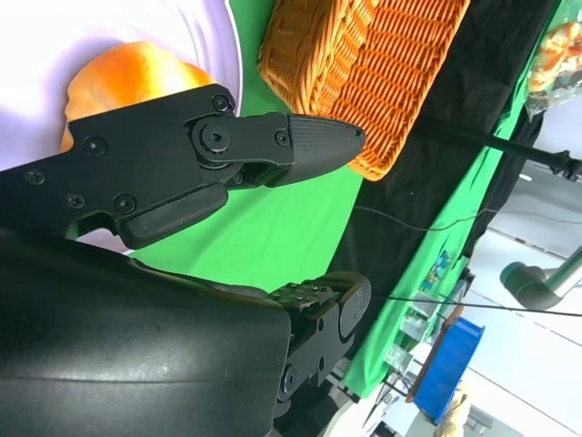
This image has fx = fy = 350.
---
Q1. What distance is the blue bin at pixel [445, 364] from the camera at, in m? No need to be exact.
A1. 0.86 m.

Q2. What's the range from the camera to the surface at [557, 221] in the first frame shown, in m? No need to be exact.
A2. Depth: 1.57 m.

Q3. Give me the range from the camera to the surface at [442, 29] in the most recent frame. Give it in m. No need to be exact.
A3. Somewhere near 0.36 m.

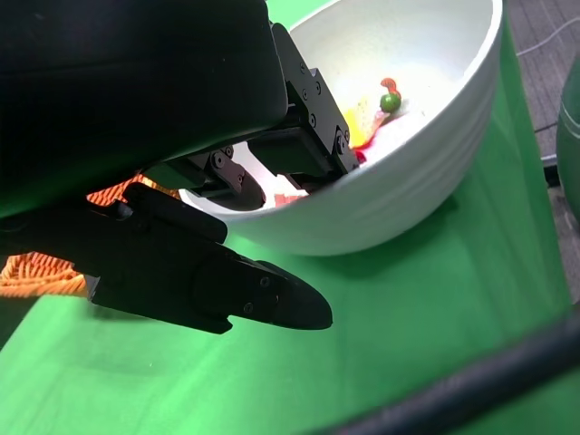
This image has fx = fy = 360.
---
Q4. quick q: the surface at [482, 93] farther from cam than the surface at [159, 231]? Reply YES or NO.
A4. YES

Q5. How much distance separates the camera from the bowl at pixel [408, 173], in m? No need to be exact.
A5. About 0.14 m.

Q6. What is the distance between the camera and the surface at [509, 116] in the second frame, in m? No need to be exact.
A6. Roughly 0.41 m.

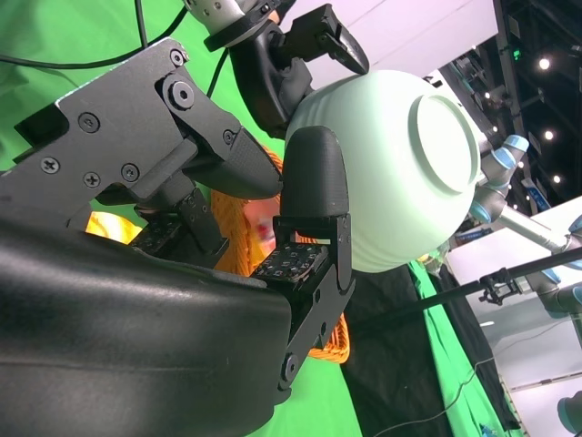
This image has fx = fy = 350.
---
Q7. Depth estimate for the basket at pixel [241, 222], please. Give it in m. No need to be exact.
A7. 0.37 m.

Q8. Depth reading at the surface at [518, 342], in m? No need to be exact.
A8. 1.61 m, roughly.

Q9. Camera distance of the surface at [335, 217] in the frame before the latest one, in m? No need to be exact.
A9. The surface at [335, 217] in the frame before the latest one sits about 0.16 m away.

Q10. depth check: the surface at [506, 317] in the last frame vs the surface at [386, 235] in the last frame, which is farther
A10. My answer is the surface at [506, 317] in the last frame.

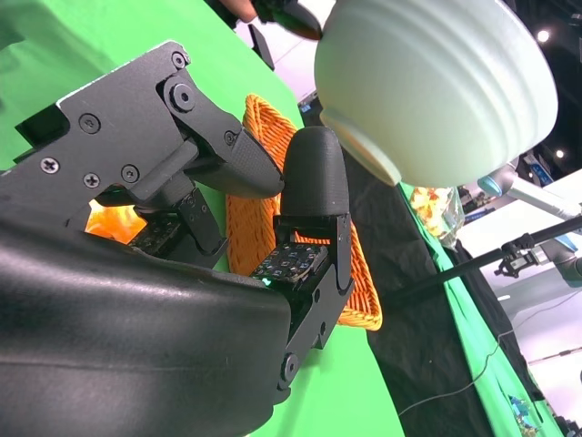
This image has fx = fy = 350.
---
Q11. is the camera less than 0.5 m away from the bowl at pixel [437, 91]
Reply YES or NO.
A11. YES

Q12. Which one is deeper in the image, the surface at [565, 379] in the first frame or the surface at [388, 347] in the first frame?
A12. It's the surface at [565, 379] in the first frame.

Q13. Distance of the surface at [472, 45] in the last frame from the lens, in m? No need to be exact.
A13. Maybe 0.21 m.

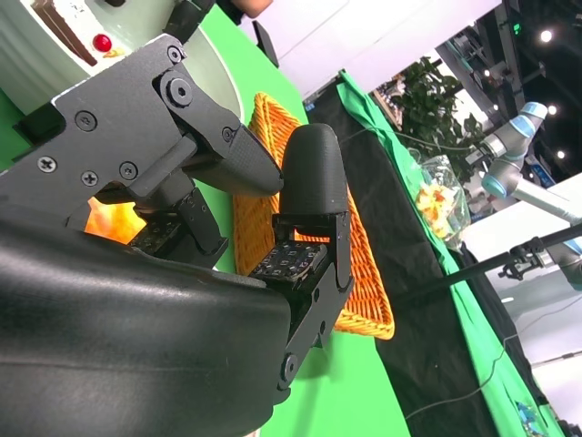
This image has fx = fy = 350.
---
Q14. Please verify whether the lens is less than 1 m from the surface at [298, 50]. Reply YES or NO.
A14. NO

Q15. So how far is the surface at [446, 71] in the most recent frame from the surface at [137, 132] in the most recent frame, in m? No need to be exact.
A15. Straight line: 5.74 m.

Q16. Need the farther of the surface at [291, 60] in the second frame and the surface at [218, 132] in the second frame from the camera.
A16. That's the surface at [291, 60] in the second frame.

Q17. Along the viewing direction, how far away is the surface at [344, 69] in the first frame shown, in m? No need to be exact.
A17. 0.37 m.

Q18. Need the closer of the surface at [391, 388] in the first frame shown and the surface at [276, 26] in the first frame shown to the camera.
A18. The surface at [276, 26] in the first frame shown.

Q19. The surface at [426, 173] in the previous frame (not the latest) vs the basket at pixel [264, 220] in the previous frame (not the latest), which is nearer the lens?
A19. The surface at [426, 173] in the previous frame (not the latest), I think.

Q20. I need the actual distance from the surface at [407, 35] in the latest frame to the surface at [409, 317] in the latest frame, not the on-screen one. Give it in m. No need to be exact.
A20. Around 2.44 m, point to point.

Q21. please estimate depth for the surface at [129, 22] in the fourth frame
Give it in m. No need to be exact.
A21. Roughly 0.47 m.

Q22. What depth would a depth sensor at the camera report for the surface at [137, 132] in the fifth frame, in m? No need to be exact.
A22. Somewhere near 0.07 m.

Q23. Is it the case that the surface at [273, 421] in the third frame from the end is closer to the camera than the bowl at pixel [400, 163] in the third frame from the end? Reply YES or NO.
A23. NO

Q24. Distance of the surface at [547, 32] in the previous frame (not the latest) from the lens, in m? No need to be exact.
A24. Roughly 4.77 m.

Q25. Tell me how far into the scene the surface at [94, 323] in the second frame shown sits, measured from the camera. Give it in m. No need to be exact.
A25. Roughly 0.36 m.

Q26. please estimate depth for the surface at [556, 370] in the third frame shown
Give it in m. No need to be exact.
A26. Around 1.51 m.

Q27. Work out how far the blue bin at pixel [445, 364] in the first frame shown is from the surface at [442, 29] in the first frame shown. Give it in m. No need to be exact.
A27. About 0.77 m.

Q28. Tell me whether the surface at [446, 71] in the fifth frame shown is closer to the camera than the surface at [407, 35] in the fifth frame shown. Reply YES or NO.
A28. NO

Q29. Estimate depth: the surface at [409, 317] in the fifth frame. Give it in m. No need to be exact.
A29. Approximately 0.86 m.

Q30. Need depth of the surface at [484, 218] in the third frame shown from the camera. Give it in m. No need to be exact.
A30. Roughly 1.56 m from the viewpoint.

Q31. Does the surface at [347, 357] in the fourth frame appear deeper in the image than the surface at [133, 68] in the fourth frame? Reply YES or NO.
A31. YES

